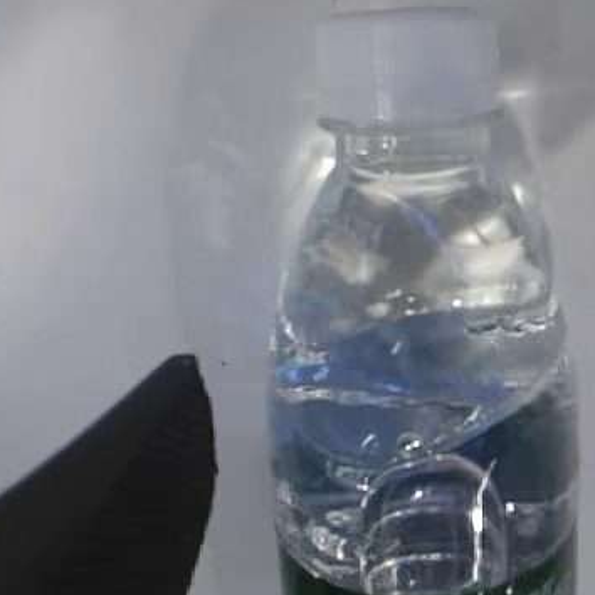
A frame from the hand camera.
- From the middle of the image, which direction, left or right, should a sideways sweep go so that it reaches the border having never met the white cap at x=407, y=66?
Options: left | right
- left
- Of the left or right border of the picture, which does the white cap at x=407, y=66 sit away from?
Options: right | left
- left
